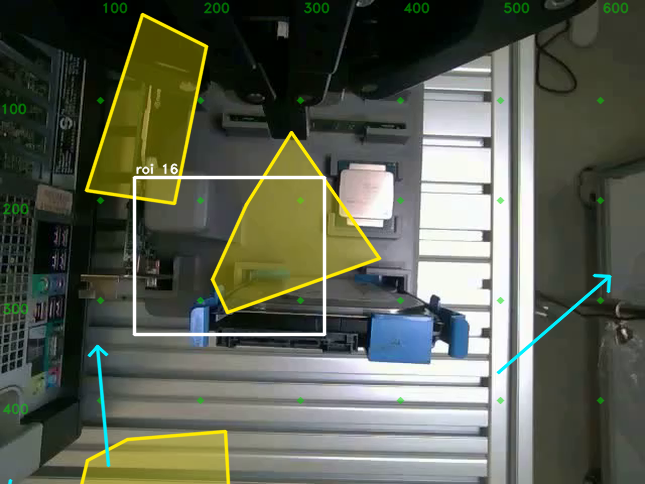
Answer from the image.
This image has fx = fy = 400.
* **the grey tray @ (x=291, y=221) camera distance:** 32.0 centimetres
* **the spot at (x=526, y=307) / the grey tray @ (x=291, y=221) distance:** 20.8 centimetres
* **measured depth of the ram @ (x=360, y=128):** 32.4 centimetres
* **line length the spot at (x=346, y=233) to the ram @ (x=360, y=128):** 8.8 centimetres
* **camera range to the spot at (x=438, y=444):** 32.6 centimetres
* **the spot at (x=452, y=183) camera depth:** 33.6 centimetres
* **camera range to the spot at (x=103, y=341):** 32.1 centimetres
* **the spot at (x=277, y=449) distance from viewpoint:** 32.2 centimetres
